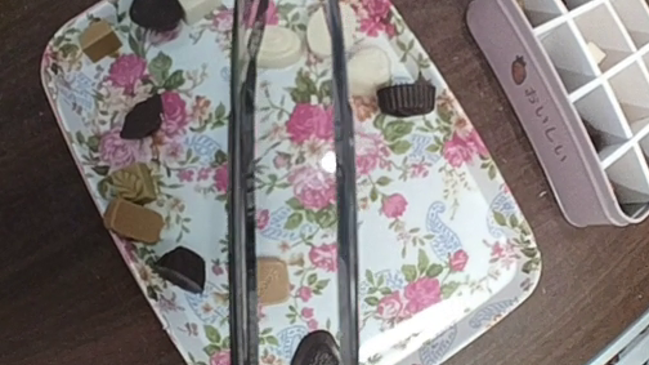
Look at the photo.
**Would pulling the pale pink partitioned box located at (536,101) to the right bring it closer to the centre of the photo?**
no

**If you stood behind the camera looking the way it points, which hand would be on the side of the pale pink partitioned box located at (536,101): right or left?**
right

